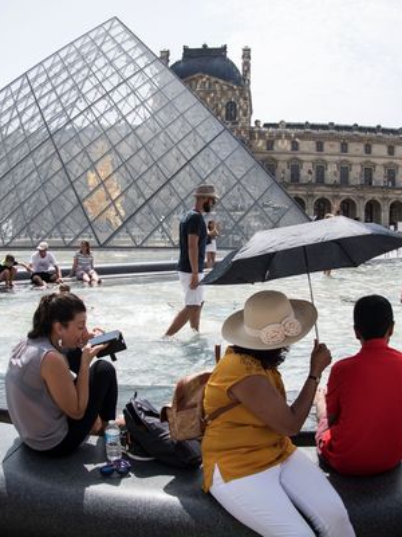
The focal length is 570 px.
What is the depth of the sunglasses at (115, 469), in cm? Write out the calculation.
Opposite edges: (98, 468), (131, 467)
True span: about 11.5 cm
Apparent span = sqrt((131 - 98)^2 + (468 - 467)^2) = 33 px
Depth = focal length * true span / apparent span = 570 * 11.5 / 33 = 198.6 cm
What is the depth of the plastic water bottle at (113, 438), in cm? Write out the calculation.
Opposite edges: (110, 421), (114, 461)
True span: about 15.3 cm
Apparent span = sqrt((114 - 110)^2 + (461 - 421)^2) = 40 px
Depth = focal length * true span / apparent span = 570 * 15.3 / 40 = 218.0 cm
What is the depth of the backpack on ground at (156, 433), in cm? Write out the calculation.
Opposite edges: (124, 419), (201, 458)
True span: about 31.9 cm
Apparent span = sqrt((201 - 124)^2 + (458 - 419)^2) = 86 px
Depth = focal length * true span / apparent span = 570 * 31.9 / 86 = 211.4 cm
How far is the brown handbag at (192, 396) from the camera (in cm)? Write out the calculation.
Opposite edges: (164, 416), (212, 372)
True span: about 23.3 cm
Apparent span = sqrt((212 - 164)^2 + (416 - 372)^2) = 65 px
Depth = focal length * true span / apparent span = 570 * 23.3 / 65 = 204.3 cm
